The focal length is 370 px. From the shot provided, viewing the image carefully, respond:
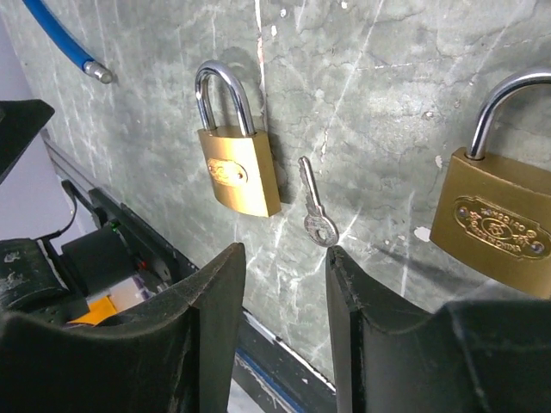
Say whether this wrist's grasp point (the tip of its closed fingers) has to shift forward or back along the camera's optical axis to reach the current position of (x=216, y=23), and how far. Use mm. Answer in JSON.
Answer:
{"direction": "forward", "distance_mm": 22}

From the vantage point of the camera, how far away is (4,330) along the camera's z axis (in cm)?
3.5

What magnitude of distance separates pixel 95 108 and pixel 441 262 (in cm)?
33.6

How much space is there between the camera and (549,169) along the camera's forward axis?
0.301 ft

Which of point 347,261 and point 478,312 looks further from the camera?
point 347,261

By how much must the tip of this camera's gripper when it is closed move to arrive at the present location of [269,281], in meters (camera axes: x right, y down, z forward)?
(-0.008, 0.029, 0.086)

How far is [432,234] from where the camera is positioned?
0.115 metres

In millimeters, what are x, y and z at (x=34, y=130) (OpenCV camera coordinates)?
(-169, -54, 273)

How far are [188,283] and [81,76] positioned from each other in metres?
0.320

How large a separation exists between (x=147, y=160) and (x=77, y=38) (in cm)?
11.7

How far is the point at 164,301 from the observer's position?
0.296ft

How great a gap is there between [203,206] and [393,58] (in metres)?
0.178

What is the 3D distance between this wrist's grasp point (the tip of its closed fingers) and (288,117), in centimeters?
5.7

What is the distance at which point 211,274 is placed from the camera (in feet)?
0.360

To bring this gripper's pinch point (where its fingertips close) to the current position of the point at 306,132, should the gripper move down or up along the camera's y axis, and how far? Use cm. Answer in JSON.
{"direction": "up", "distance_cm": 4.9}

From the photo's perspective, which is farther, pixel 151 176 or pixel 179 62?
pixel 151 176

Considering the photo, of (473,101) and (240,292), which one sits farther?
(240,292)

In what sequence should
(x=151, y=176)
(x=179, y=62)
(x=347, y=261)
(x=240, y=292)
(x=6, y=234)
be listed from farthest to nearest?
(x=6, y=234), (x=151, y=176), (x=179, y=62), (x=240, y=292), (x=347, y=261)

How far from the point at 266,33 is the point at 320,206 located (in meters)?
0.075

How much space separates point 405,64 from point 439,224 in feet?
0.165

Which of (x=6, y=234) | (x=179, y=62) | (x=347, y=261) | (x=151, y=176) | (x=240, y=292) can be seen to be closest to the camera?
(x=347, y=261)

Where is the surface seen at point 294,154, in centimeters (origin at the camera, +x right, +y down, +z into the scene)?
(0.9, -2.3, 16.7)

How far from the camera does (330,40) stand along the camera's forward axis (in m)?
0.128

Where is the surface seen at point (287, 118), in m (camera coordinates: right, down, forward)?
(0.005, -0.038, 0.161)

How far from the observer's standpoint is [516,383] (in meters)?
0.029

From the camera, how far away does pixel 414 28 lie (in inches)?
4.09

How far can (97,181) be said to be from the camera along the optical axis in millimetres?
463
